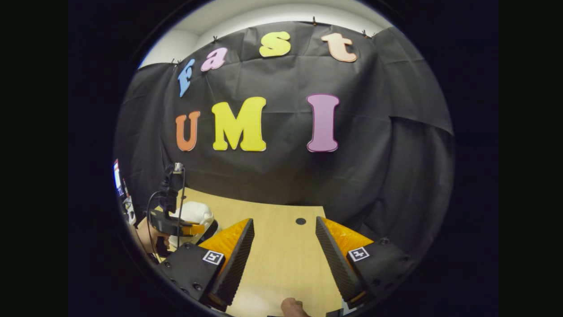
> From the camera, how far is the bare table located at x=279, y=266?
Its depth is about 15.4 in.
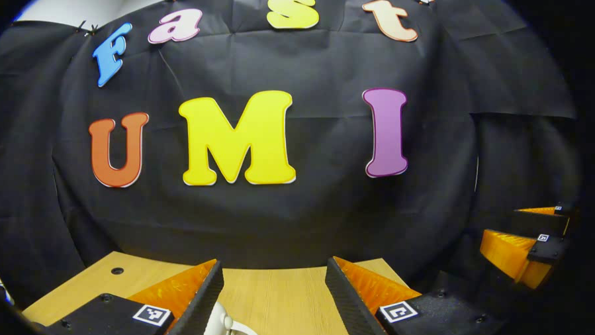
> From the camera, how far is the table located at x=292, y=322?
Its depth is about 14.1 in.
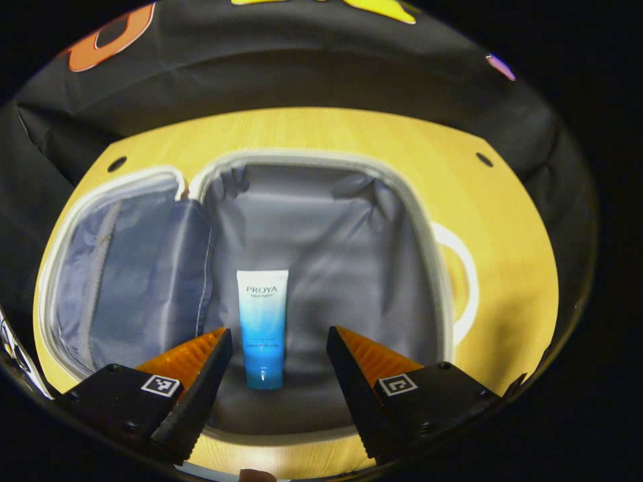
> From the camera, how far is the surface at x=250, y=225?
Its depth is about 8.3 in.
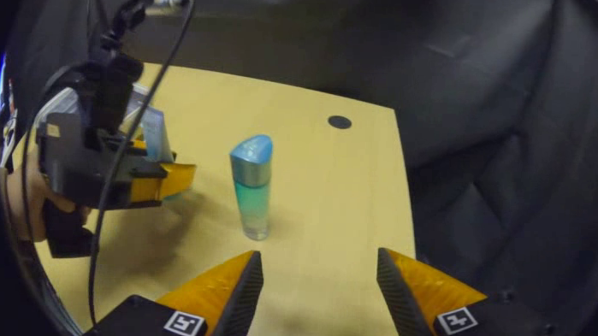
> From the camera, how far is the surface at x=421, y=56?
Its depth is about 24.1 in.
